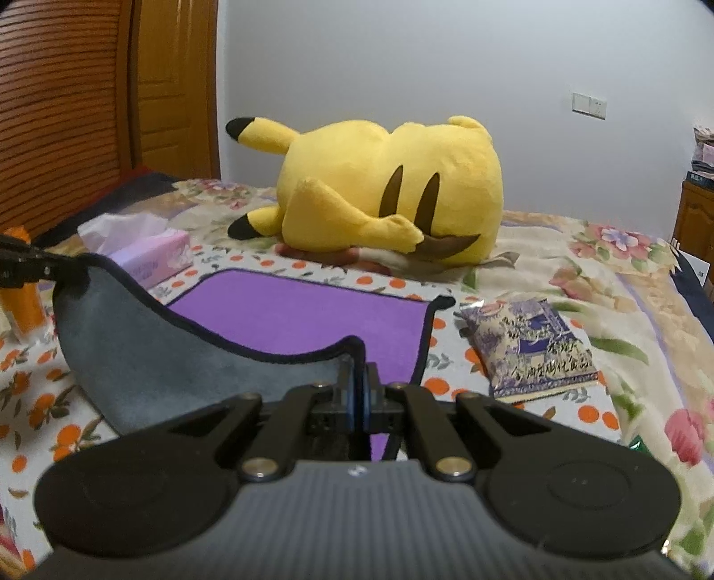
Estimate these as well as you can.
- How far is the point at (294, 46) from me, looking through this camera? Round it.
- Roughly 135 cm
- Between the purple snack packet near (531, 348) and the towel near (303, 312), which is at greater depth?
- The towel
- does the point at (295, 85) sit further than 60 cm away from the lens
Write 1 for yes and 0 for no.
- 1
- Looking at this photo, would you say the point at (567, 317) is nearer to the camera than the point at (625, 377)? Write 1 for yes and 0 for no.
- 0
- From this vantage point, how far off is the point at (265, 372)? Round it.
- Roughly 18 cm
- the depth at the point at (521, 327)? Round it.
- Roughly 28 cm
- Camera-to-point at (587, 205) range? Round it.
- Roughly 122 cm
